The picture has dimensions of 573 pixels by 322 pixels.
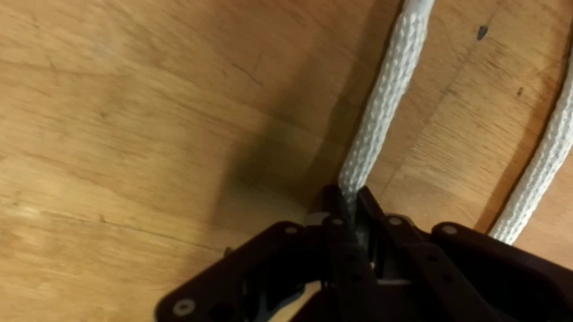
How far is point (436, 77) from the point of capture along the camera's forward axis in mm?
154

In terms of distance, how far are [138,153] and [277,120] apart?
0.062m

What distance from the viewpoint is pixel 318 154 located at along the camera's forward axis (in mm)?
159

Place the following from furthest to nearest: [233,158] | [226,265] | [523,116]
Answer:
[523,116] → [233,158] → [226,265]

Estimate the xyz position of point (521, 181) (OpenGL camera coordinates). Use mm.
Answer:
(136, -11, -192)

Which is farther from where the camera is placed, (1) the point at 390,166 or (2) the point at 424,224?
(2) the point at 424,224

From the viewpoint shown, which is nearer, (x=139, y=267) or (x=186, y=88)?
(x=186, y=88)

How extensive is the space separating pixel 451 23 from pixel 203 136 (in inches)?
4.73

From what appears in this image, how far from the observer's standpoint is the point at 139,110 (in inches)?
5.28

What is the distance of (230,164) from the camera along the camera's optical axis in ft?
0.499

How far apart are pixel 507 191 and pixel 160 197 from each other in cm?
19.4

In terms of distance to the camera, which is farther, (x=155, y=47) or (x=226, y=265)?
(x=155, y=47)

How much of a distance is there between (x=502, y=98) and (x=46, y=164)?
8.39 inches

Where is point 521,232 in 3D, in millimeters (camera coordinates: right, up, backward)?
(150, -45, -212)

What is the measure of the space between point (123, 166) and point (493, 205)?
0.204m

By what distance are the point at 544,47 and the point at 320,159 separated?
0.398 ft

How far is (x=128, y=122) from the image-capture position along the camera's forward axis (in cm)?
13.5

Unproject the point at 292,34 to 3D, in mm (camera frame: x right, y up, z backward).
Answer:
(2, 52, -134)

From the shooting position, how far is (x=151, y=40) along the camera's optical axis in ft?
0.409

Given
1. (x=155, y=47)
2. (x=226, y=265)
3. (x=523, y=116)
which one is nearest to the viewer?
(x=226, y=265)

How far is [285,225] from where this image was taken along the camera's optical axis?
0.395ft

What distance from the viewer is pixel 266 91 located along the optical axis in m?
0.141

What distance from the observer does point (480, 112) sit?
0.168m
